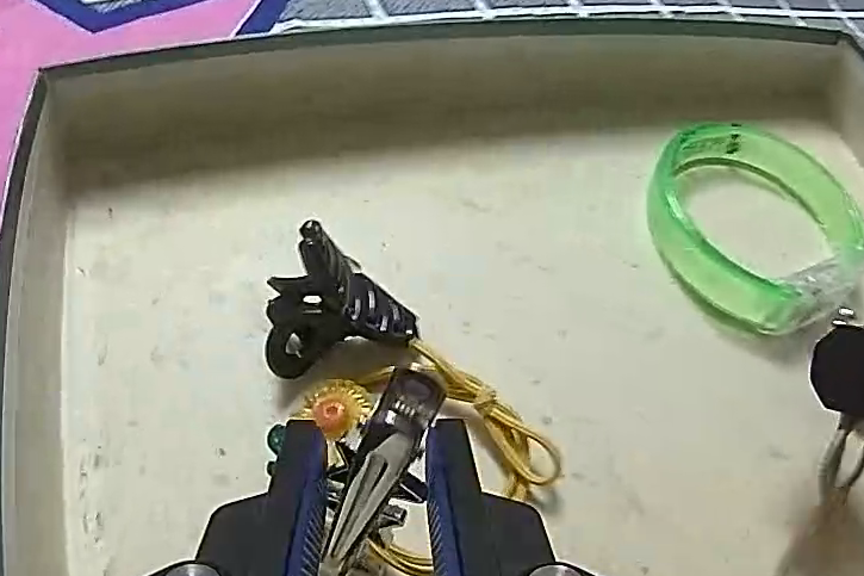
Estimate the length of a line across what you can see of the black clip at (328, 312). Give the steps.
Real size ≈ 3.0 cm
Endpoints: (273, 372), (364, 276)
Size in the image = √((364 - 273)² + (372 - 276)²) = 132 px
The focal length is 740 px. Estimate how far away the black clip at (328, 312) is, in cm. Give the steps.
Distance from the camera = focal length · real size / size in the image = 740 · 3.0 / 132 = 16.8 cm
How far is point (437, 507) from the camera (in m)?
0.10
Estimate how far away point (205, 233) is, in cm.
19.5
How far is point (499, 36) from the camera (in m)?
0.21
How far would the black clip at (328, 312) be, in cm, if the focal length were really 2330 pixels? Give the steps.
Distance from the camera = focal length · real size / size in the image = 2330 · 3.0 / 132 = 53.0 cm
